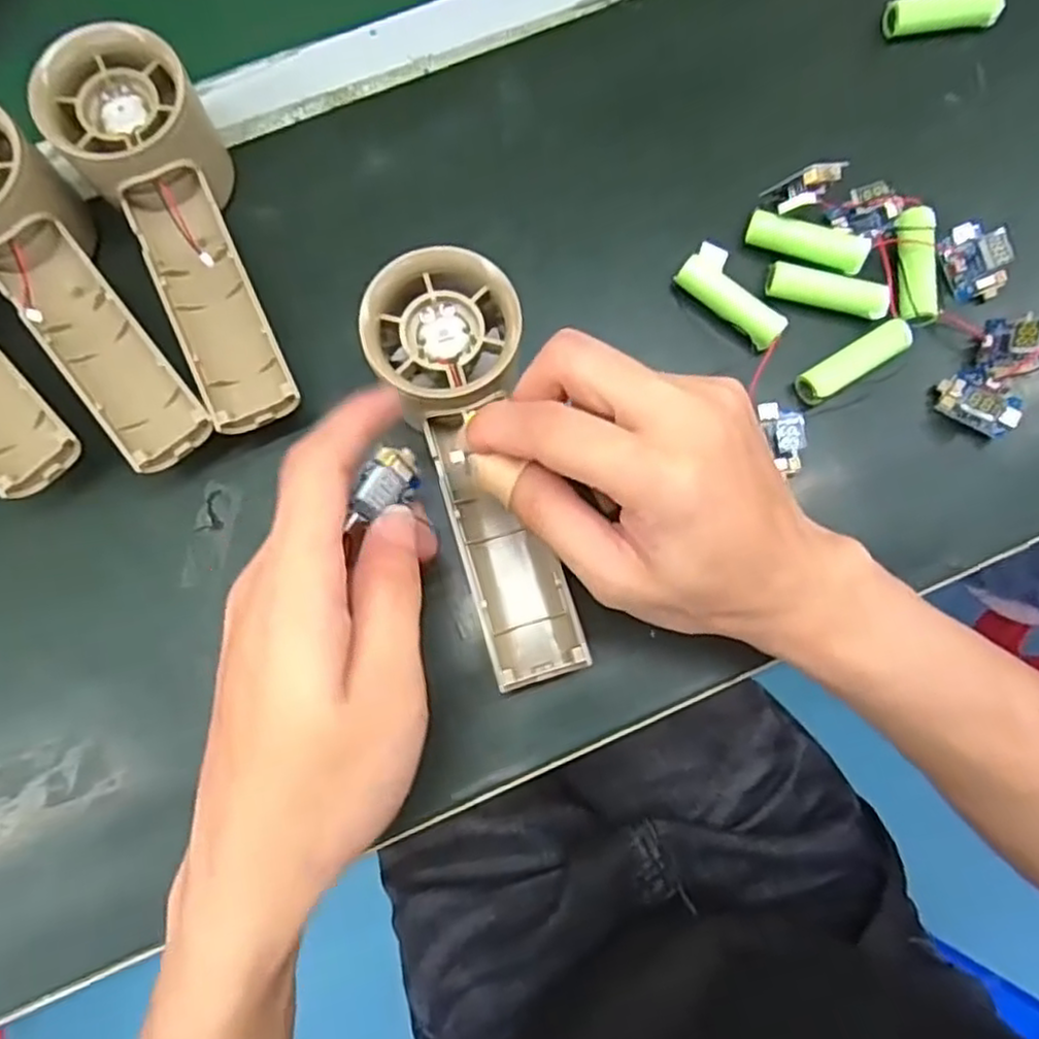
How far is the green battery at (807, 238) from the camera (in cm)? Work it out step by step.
Edge pixels: (748, 221), (868, 257)
Physical size ≈ 5.4 cm
Size in the image = sqrt((868 - 748)^2 + (257 - 221)^2) = 125 px
Focal length ≈ 720 px
Distance from the camera = focal length * physical size / size in the image = 720 * 5.4 / 125 = 31.1 cm
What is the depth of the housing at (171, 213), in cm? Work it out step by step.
Edge pixels: (70, 31), (296, 408)
Physical size ≈ 17.3 cm
Size in the image = sqrt((296 - 70)^2 + (408 - 31)^2) = 440 px
Distance from the camera = focal length * physical size / size in the image = 720 * 17.3 / 440 = 28.3 cm
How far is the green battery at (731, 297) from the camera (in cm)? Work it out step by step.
Edge pixels: (685, 260), (779, 336)
Physical size ≈ 5.2 cm
Size in the image = sqrt((779 - 685)^2 + (336 - 260)^2) = 121 px
Distance from the camera = focal length * physical size / size in the image = 720 * 5.2 / 121 = 30.9 cm
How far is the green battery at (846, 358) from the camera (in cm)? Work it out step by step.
Edge pixels: (798, 396), (910, 326)
Physical size ≈ 5.5 cm
Size in the image = sqrt((910 - 798)^2 + (396 - 326)^2) = 132 px
Distance from the camera = focal length * physical size / size in the image = 720 * 5.5 / 132 = 30.0 cm
